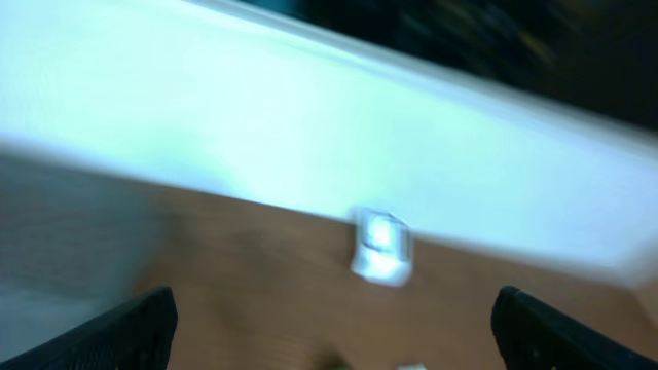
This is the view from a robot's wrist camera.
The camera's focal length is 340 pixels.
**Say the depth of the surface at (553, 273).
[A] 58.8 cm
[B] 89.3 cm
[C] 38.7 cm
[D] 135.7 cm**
[B]

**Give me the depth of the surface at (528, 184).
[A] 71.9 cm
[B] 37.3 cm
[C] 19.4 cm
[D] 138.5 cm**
[A]

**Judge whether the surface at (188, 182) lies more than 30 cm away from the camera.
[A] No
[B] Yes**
[B]

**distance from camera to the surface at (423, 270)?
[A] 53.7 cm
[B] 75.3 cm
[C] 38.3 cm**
[B]

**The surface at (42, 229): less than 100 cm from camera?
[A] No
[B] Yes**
[B]

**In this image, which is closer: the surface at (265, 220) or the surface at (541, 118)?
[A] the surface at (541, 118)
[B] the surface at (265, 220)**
[A]

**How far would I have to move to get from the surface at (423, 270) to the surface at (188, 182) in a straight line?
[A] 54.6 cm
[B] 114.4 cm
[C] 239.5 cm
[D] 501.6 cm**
[A]

